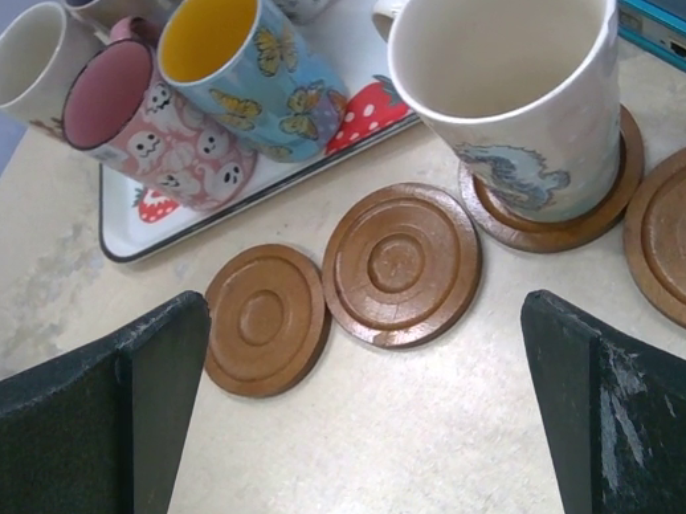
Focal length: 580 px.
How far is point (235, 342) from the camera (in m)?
0.410
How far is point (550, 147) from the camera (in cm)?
24.0
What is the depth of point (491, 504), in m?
0.309
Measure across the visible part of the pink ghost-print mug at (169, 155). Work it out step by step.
True size ≈ 13.6 cm
Endpoints: (83, 68), (219, 206)
Apparent size = √((219 - 83)² + (206 - 68)²) = 194 px
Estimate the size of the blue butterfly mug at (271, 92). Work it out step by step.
True size ≈ 13.6 cm
Endpoints: (182, 3), (325, 146)
Apparent size = √((325 - 182)² + (146 - 3)²) = 202 px
